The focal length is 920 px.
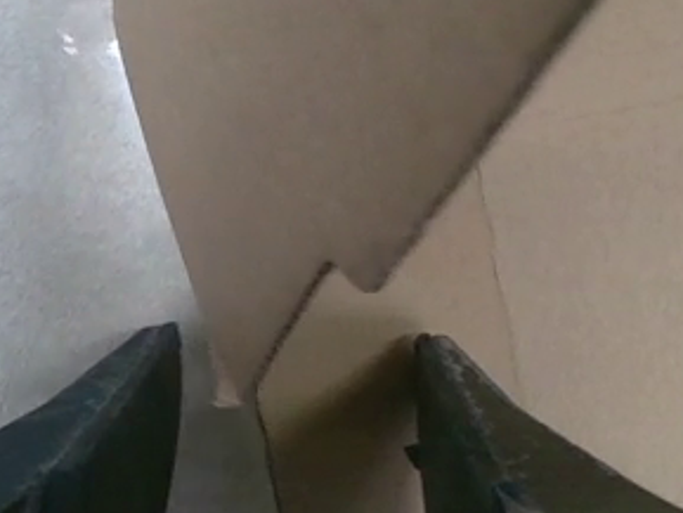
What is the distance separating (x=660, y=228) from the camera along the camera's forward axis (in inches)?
6.99

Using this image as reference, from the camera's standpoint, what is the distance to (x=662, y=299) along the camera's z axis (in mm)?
179

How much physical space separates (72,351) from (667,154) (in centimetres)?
11.5

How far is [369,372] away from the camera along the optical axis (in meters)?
0.162

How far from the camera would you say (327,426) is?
161 millimetres

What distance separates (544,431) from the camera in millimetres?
104

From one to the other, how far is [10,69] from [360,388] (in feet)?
0.257

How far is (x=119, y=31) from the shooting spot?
14.4 centimetres

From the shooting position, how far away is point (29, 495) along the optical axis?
85mm

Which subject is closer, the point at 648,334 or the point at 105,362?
the point at 105,362

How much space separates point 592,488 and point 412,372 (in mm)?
78

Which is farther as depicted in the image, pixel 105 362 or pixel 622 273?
pixel 622 273

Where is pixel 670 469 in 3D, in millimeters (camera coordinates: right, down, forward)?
(64, 42, 182)

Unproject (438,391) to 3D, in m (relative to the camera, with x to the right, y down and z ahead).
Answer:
(0.013, 0.018, 0.123)

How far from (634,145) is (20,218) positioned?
11.2 centimetres

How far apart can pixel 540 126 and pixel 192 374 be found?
7.7cm

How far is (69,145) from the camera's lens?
0.146 metres

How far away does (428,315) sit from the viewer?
0.541ft

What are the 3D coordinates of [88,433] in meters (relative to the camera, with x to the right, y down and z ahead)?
(-0.028, 0.019, 0.102)
